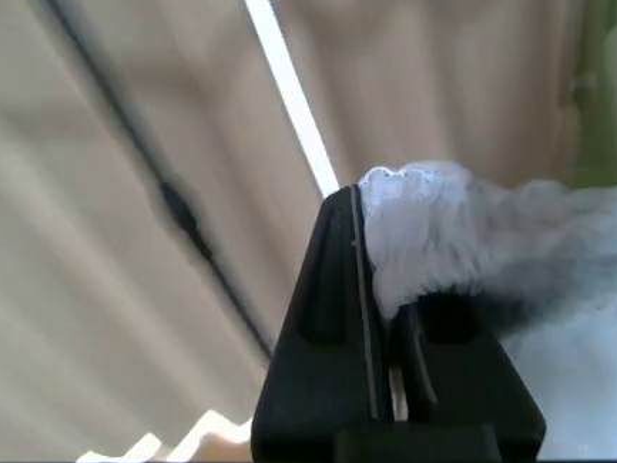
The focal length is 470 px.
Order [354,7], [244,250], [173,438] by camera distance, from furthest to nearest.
[173,438], [244,250], [354,7]

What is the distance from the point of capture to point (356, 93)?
25.52 inches

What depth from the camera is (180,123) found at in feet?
2.087

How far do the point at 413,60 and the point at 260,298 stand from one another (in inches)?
19.19

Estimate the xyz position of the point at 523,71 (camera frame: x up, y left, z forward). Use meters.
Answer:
(0.232, -0.312, 0.653)

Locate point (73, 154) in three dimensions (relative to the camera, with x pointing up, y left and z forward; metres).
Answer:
(0.106, 0.320, 0.647)

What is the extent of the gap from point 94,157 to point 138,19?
0.656 ft

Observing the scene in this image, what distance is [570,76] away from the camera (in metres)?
0.673

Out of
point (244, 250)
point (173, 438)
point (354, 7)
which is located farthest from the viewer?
point (173, 438)

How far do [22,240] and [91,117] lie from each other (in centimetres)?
25.8

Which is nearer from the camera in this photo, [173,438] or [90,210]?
[90,210]

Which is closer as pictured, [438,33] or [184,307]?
[438,33]

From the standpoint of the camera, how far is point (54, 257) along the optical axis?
2.496 feet

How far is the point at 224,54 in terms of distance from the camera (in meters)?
0.582

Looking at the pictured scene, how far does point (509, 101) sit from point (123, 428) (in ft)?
3.426

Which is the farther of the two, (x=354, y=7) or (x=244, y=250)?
(x=244, y=250)

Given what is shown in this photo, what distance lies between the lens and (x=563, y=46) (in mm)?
643

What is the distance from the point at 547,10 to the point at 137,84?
55.4 cm

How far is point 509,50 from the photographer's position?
633 millimetres

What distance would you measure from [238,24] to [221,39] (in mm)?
27

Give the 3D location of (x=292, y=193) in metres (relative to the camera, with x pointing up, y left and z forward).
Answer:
(0.060, 0.024, 0.715)

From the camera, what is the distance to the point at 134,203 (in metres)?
0.697

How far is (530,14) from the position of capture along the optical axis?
0.607 meters
